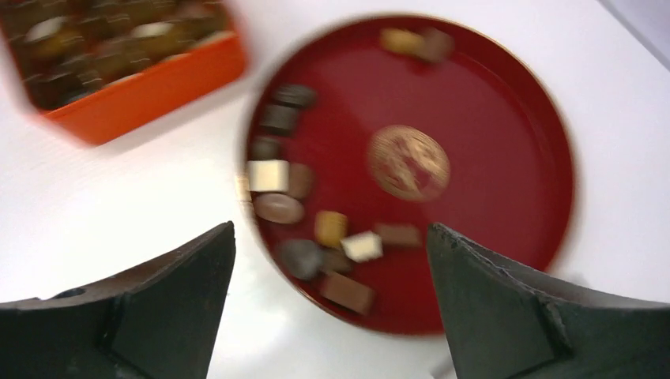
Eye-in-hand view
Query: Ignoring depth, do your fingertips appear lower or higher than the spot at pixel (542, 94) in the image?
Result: The fingertips are lower in the image.
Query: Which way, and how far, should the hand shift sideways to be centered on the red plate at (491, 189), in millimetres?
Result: About 151 millimetres right.
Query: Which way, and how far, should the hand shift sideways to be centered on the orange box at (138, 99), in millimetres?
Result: About 164 millimetres left.
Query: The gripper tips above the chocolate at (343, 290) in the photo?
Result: Yes.
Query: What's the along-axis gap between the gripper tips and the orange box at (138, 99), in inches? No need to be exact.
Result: 6 inches from the fingertips.
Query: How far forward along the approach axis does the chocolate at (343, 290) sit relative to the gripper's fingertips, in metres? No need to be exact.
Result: I'd say 0.03 metres.
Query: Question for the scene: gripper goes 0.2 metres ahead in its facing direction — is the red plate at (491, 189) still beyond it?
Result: No.
